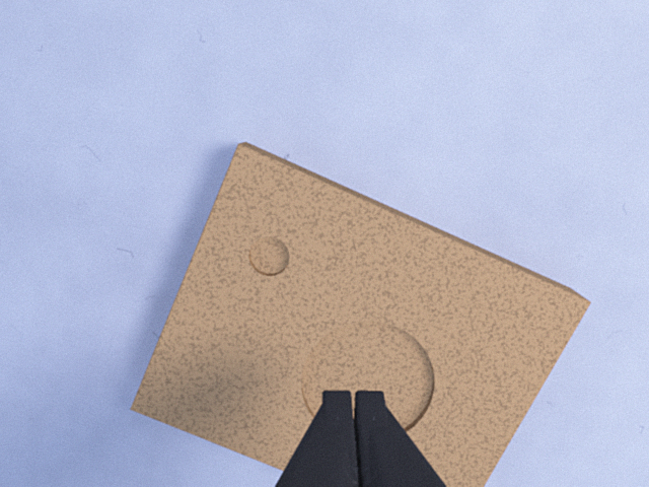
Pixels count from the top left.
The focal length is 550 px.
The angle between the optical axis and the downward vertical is 13 deg.
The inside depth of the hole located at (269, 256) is 0.3 cm.
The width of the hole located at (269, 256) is 1.4 cm.
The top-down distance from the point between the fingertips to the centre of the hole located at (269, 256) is 4.2 cm.
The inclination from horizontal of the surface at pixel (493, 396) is 0 deg.
